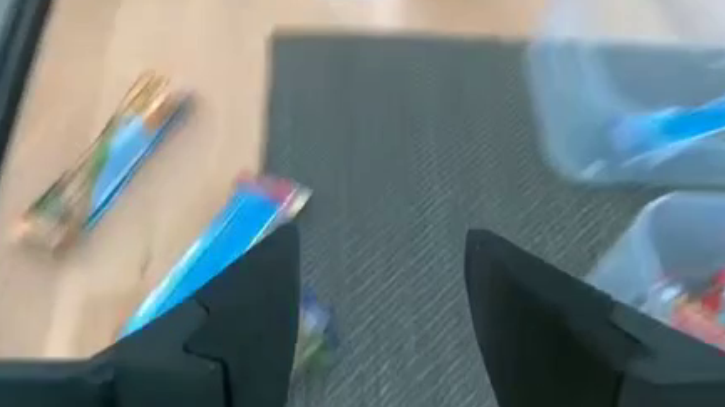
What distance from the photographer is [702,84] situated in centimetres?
40.4

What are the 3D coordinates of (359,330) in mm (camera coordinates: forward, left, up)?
(294, 2, -67)

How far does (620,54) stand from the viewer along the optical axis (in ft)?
1.345

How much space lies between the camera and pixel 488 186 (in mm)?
345

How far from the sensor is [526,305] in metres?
0.083

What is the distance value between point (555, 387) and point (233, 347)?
4.4 centimetres

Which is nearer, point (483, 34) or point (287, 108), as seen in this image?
point (287, 108)

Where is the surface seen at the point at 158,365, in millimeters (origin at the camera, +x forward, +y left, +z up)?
(60, 23, -18)

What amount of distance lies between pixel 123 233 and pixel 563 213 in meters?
0.262

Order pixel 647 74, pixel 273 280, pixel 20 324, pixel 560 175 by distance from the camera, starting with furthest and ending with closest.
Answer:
pixel 647 74, pixel 560 175, pixel 20 324, pixel 273 280

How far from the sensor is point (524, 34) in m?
0.411

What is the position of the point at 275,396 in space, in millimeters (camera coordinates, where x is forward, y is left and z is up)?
(91, 15, -32)

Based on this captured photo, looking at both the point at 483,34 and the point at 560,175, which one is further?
the point at 483,34

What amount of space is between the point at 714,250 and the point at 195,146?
0.322 m

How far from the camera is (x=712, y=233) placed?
1.142ft

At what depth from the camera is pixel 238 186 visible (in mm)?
310

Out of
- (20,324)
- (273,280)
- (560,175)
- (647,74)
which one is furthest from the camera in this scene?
(647,74)

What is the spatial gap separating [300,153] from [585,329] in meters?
0.282

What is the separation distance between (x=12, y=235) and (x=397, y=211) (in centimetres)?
22.2

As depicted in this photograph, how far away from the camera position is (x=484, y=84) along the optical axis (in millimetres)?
384

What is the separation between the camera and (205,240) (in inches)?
11.46

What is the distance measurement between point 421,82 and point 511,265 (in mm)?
301

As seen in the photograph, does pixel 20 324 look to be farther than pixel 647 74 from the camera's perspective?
No
